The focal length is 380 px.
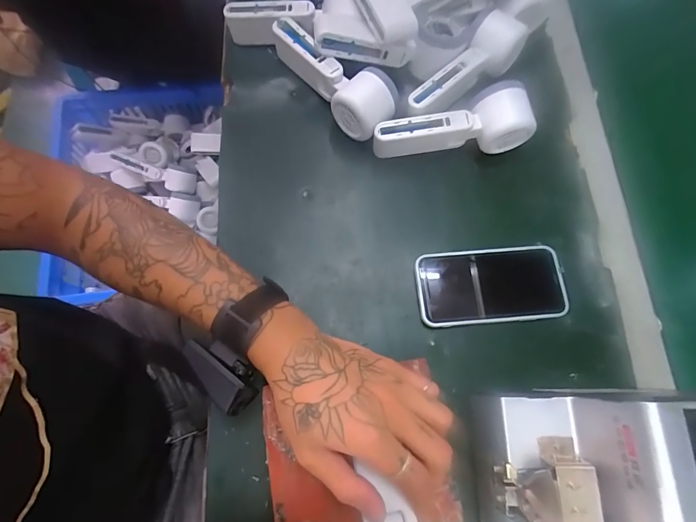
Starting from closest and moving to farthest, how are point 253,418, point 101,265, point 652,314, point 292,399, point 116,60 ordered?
1. point 292,399
2. point 101,265
3. point 253,418
4. point 652,314
5. point 116,60

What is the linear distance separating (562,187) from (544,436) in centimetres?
26.0

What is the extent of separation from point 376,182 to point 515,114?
0.488 feet

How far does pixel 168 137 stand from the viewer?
0.823 metres

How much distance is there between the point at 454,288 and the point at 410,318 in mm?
53

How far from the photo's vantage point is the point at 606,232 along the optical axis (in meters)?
0.407

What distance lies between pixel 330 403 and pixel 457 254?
0.676 feet

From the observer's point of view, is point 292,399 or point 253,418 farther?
point 253,418

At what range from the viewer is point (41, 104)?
1.212 metres

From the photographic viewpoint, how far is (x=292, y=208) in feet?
1.309

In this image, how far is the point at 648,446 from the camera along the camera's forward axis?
221mm

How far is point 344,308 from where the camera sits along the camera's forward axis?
373 millimetres

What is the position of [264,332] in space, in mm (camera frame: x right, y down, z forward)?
(-63, 55, 284)

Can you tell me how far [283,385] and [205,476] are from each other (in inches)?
5.29

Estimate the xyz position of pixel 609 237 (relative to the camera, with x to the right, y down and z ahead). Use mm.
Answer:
(276, -24, 406)

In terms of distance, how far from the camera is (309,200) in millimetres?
404

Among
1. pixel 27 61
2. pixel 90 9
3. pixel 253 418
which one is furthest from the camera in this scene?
pixel 27 61

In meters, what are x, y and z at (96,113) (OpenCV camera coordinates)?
(-0.527, -0.309, 0.791)

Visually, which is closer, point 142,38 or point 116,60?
point 142,38

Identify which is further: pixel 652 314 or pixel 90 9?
pixel 90 9

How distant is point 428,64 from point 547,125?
0.493ft

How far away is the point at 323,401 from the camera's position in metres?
0.259

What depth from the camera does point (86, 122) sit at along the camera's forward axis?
79.7 cm
